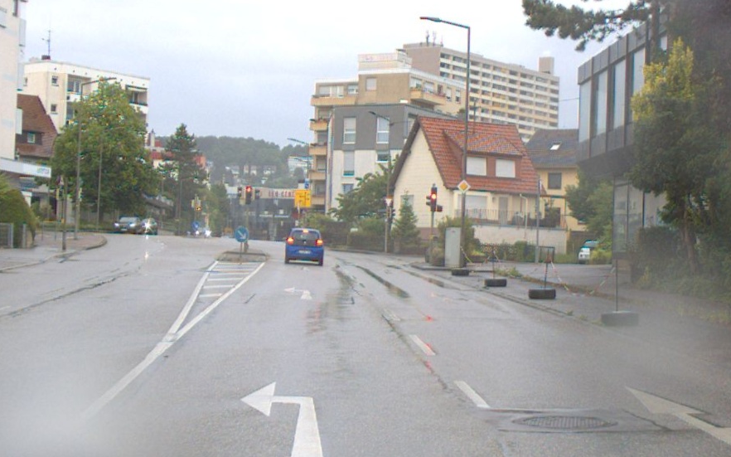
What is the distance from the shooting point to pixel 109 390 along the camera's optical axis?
12171 millimetres

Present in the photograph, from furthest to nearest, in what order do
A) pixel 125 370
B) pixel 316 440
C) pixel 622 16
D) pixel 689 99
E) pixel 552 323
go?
pixel 622 16, pixel 689 99, pixel 552 323, pixel 125 370, pixel 316 440

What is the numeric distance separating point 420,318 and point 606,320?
3.08 metres

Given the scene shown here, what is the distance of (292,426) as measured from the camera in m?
10.0

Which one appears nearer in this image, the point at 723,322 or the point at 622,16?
the point at 723,322

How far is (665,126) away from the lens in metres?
30.2

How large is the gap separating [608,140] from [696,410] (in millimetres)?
34541

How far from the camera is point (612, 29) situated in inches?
1445

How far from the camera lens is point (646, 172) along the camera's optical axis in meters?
30.8

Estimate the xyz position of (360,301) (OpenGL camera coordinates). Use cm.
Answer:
(-8, -139, -2675)

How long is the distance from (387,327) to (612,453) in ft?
36.9

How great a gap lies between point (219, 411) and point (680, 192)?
996 inches

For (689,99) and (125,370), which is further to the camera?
(689,99)

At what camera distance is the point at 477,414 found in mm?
10974

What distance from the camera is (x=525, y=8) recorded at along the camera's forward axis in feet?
122

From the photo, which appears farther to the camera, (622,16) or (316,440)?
(622,16)

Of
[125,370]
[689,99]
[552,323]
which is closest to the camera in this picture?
[125,370]

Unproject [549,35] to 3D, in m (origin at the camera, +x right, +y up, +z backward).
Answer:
(5.18, 5.16, -37.40)

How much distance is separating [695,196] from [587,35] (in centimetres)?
609

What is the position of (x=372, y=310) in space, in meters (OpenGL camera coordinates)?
(0.13, -1.43, -24.38)

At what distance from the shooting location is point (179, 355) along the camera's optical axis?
15.3 metres

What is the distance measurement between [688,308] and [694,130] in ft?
16.0

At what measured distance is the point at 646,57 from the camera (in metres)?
40.2
